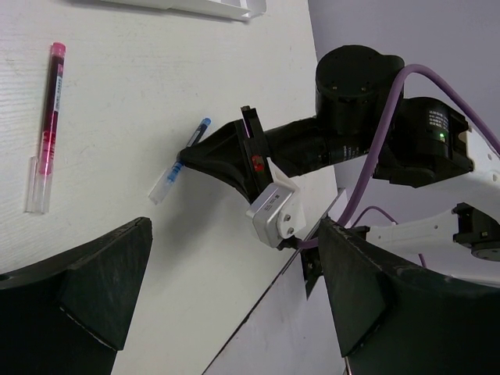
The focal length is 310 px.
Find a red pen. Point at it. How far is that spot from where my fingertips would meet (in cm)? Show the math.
Where the fingertips would meet: at (233, 225), depth ~ 14.9 cm
Red pen: at (42, 163), depth ~ 24.1 cm
Forward = object depth - fingertip depth = 24.1 - 14.9 = 9.2 cm
Right of the fingertips ~ -15.5 cm
Down from the fingertips ~ -3.8 cm
Distance = sqrt(forward**2 + right**2 + down**2) = sqrt(9.2**2 + (-15.5)**2 + (-3.8)**2) = 18.4 cm
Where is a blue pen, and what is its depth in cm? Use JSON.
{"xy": [167, 180], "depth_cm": 35.7}
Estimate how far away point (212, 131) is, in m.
0.428
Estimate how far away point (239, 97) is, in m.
0.488
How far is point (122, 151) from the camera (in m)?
0.308
